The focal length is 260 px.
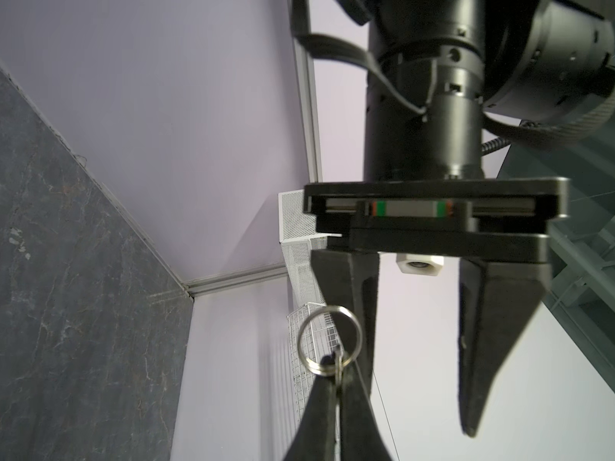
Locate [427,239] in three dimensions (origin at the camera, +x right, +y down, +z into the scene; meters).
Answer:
(0.046, 0.003, 0.094)

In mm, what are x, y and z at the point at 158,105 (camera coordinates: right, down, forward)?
(-249, -200, 464)

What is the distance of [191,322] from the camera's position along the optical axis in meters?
0.750

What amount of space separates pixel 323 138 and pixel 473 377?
503mm

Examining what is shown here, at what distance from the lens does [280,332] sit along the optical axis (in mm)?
712

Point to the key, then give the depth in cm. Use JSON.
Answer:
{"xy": [338, 369], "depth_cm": 8.3}

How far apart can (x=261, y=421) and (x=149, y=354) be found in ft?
0.881

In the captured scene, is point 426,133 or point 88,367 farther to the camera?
point 88,367

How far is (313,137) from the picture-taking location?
523 millimetres

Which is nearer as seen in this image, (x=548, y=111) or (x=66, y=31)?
(x=548, y=111)

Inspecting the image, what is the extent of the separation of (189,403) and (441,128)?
733mm

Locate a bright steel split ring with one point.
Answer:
[329, 339]

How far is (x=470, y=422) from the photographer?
0.351 ft

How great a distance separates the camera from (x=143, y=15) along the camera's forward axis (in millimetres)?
383

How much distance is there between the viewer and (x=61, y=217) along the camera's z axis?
40.2 centimetres

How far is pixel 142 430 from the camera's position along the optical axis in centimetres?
48.1

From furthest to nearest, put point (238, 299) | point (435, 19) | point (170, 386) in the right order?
point (238, 299) > point (170, 386) > point (435, 19)

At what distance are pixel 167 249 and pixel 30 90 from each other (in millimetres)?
366

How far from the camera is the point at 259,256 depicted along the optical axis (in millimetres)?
773
